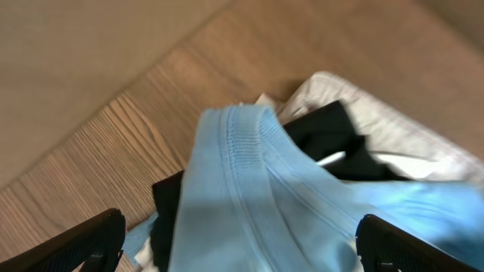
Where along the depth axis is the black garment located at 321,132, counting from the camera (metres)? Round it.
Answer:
0.18 m
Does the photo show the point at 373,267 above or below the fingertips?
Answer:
below
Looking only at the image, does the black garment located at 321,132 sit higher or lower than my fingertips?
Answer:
higher
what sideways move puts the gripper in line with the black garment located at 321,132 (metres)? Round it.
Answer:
0.06 m to the right
